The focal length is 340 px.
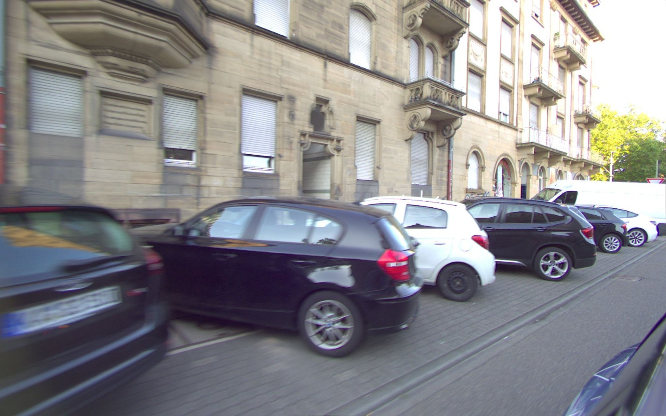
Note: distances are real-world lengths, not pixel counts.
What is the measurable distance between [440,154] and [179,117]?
35.5 ft

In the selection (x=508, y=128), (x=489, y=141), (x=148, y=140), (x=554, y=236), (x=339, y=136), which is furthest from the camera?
(x=508, y=128)

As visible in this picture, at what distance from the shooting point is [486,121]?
1759 cm

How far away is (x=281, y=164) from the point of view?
32.2 feet

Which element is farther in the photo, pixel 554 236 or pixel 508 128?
pixel 508 128

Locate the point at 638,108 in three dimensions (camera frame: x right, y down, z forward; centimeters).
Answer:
(5877, -1744, 6538)

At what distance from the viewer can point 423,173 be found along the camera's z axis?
14614 mm

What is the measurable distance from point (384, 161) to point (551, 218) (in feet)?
21.4

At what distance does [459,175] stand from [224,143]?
11.4m

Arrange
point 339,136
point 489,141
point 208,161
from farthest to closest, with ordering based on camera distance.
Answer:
point 489,141
point 339,136
point 208,161

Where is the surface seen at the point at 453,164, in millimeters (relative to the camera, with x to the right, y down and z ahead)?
(5686, -1715, 15663)

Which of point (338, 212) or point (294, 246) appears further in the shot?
point (294, 246)

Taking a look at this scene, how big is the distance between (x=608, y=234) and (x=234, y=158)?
11.5m

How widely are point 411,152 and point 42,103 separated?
11.5 meters

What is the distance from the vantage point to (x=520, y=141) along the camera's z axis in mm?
20011

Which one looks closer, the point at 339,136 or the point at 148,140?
the point at 148,140

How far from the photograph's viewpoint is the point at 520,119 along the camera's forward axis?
20.2 metres

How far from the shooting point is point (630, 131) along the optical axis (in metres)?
63.9

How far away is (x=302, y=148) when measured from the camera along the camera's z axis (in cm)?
1042

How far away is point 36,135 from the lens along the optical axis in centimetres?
670

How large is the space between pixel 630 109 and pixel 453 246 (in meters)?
83.4

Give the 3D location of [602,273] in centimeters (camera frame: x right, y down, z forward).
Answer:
(596, 146, 749)

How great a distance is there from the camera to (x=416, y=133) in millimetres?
14214
